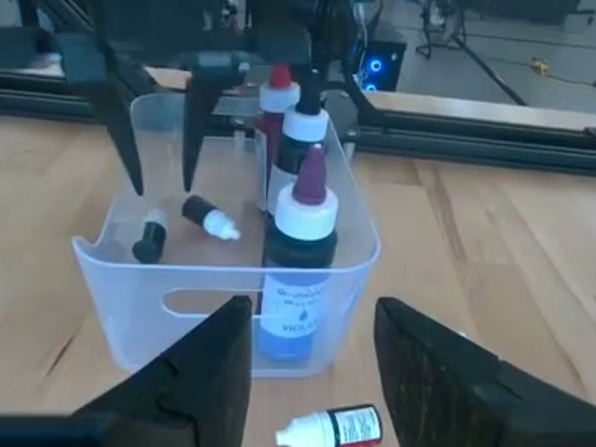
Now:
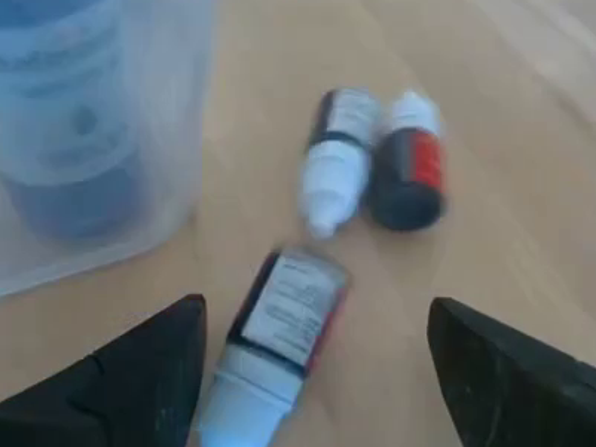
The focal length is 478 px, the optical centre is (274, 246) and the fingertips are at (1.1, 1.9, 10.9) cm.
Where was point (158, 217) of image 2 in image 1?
[315, 361]
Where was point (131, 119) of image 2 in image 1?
[319, 318]
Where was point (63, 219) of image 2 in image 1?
[279, 351]
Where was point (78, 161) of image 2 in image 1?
[294, 330]
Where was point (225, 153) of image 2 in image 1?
[354, 340]
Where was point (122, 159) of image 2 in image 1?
[310, 332]
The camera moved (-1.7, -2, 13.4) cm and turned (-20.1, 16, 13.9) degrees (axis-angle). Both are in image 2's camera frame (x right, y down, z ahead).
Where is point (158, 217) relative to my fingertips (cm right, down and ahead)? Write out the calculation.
Same point in image 1: (315, 361)
Lens distortion: small
With the camera's turn undone = (315, 361) rotated by (20.1, -16, -13.9) degrees = (187, 195)
Shift in x = 187 - 158 = 29 px
Pixels from centre = 187 - 274 = -87 px
Depth = (focal length * move right - pixels from centre * move ahead) / shift = (478 * (-1.7) - (-87) * 13.4) / 29 = (-812.6 - (-1165.8)) / 29 = 353.2 / 29 = 12.2 cm
Right of the camera = (x - centre x) * depth / focal length = (158 - 274) * 12.2 / 478 = -3.0 cm
Down from the camera = (y - centre y) * depth / focal length = (217 - 246) * 12.2 / 478 = -0.7 cm
From the fingertips = (right, down, depth) - fingertips = (-3.0, -0.7, 12.2) - (1.1, 1.9, 10.9) = (-4.1, -2.6, 1.3) cm
Between the fingers? no
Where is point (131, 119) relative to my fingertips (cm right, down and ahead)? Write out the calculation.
Same point in image 1: (319, 318)
Lens distortion: small
With the camera's turn undone = (319, 318) rotated by (20.1, -16, -13.9) degrees = (180, 152)
Shift in x = 180 - 131 = 49 px
Pixels from centre = 180 - 274 = -94 px
Depth = (focal length * move right - pixels from centre * move ahead) / shift = (478 * (-1.7) - (-94) * 13.4) / 49 = (-812.6 - (-1259.6)) / 49 = 447 / 49 = 9.1 cm
Right of the camera = (x - centre x) * depth / focal length = (131 - 274) * 9.1 / 478 = -2.7 cm
Down from the camera = (y - centre y) * depth / focal length = (119 - 246) * 9.1 / 478 = -2.4 cm
From the fingertips = (right, down, depth) - fingertips = (-2.7, -2.4, 9.1) - (1.1, 1.9, 10.9) = (-3.8, -4.3, -1.8) cm
Between the fingers? no
